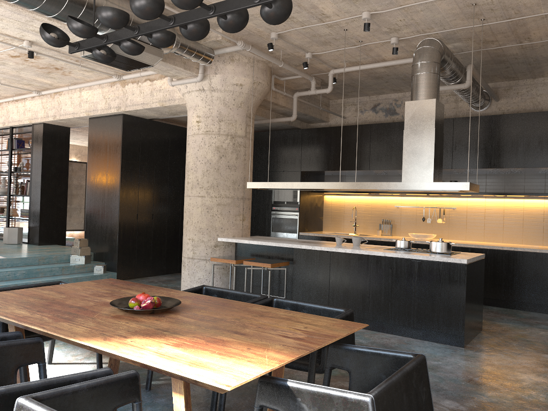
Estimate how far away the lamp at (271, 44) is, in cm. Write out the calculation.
Opposite edges: (275, 32), (269, 51)
Real span ≈ 27.4 cm
Apparent span = √((275 - 269)² + (51 - 32)²) = 20 px
Focal length ≈ 470 px
Depth = focal length × real span / apparent span = 470 × 27.4 / 20 = 643.9 cm
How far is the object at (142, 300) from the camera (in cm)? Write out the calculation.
Opposite edges: (138, 301), (149, 295)
Real span ≈ 8.0 cm
Apparent span = √((149 - 138)² + (301 - 295)²) = 13 px
Depth = focal length × real span / apparent span = 470 × 8.0 / 13 = 289.2 cm
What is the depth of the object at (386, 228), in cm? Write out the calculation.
Opposite edges: (385, 219), (385, 235)
Real span ≈ 32.0 cm
Apparent span = 235 - 219 = 16 px
Depth = focal length × real span / apparent span = 470 × 32.0 / 16 = 940.0 cm
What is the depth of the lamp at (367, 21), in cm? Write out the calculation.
Opposite edges: (366, 11), (366, 31)
Real span ≈ 24.2 cm
Apparent span = 31 - 11 = 20 px
Depth = focal length × real span / apparent span = 470 × 24.2 / 20 = 568.7 cm
